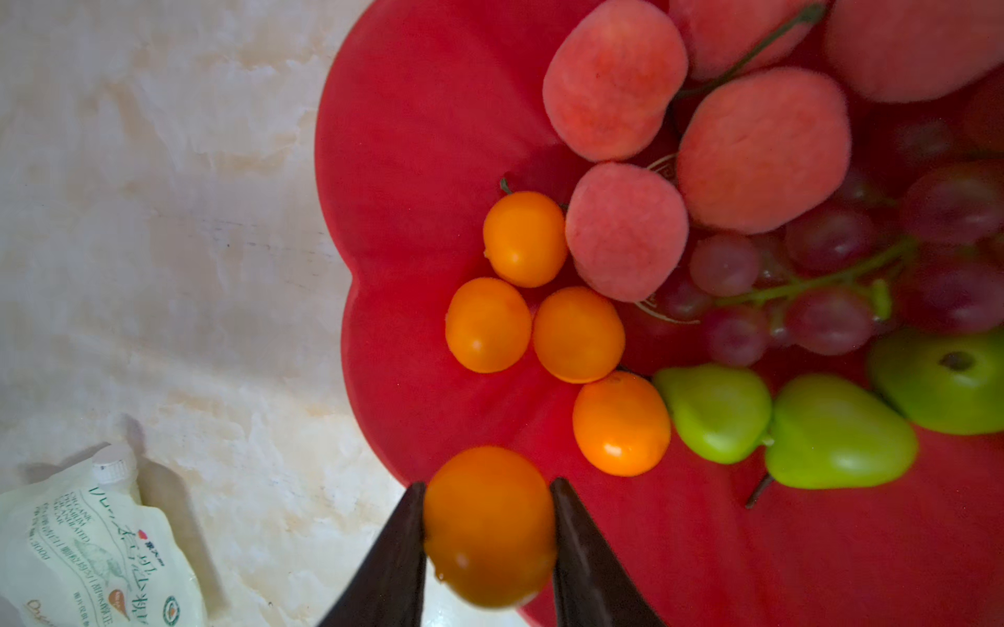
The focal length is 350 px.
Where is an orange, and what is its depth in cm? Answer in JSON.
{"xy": [489, 506], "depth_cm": 7.7}
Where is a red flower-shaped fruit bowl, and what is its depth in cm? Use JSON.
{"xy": [430, 118], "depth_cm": 12.7}
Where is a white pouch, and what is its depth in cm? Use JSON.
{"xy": [95, 567], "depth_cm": 27.2}
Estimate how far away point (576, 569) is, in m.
0.068
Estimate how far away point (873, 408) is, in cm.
9.8
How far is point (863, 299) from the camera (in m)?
0.093
